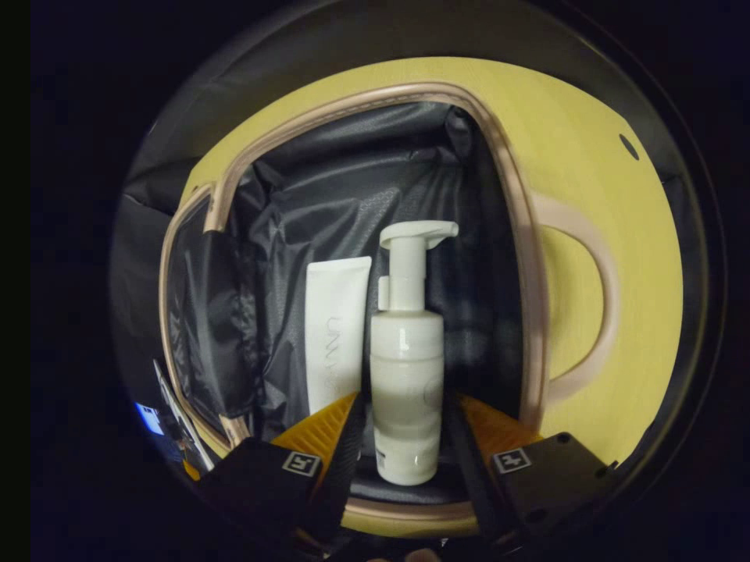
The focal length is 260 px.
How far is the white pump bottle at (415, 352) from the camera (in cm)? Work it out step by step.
Actual size ≈ 3.5 cm
Edges: (369, 348), (443, 355)
Size in pixels = √((443 - 369)² + (355 - 348)²) = 74 px
Distance from the camera = focal length · actual size / size in pixels = 260 · 3.5 / 74 = 12.3 cm
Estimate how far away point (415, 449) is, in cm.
11.5
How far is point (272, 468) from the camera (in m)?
0.060
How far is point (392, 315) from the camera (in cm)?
11.8
